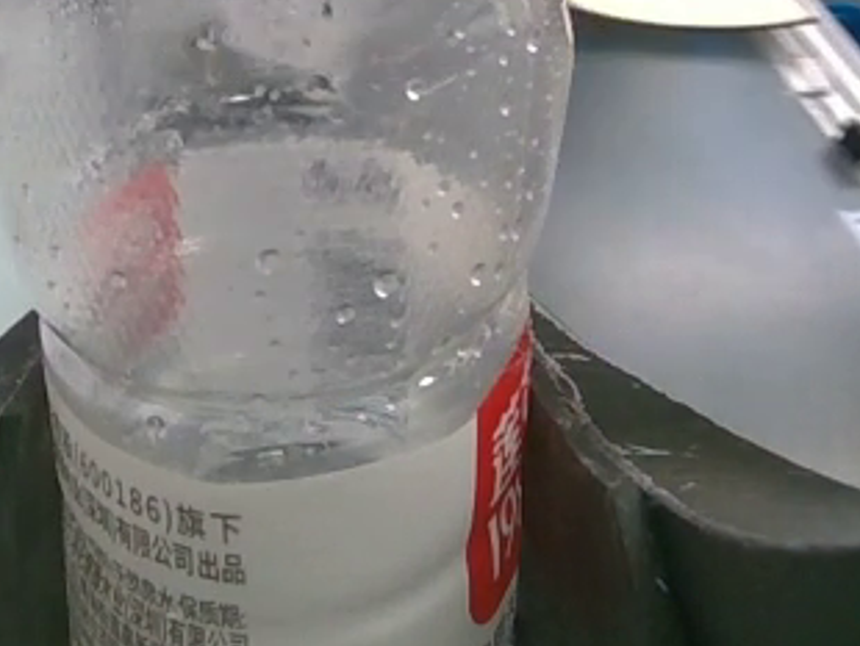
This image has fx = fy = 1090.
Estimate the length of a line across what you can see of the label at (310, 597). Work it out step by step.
Physical size ≈ 4.0 cm
Edges: (73, 617), (512, 580)
Size in pixels = √((512 − 73)² + (617 − 580)²) = 441 px
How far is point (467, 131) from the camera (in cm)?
8.8
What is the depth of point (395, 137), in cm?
8.5
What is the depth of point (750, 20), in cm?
86.0
